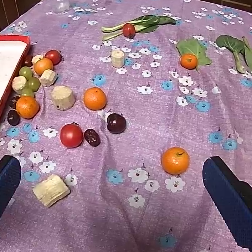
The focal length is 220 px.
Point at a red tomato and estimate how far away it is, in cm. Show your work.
Location: (71, 136)
Edges: (68, 123), (74, 148)
Apparent size = √((74 − 68)² + (148 − 123)²) = 26 px
True size ≈ 3.4 cm
Depth = focal length × true size / apparent size = 220 × 3.4 / 26 = 28.8 cm
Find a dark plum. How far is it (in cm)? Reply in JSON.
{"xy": [116, 122], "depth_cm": 30.6}
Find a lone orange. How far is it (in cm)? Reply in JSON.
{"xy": [175, 161], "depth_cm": 25.3}
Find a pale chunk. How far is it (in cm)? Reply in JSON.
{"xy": [50, 190], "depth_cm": 22.8}
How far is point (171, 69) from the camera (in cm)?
41.7
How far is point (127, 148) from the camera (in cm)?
29.5
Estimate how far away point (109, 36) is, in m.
0.505
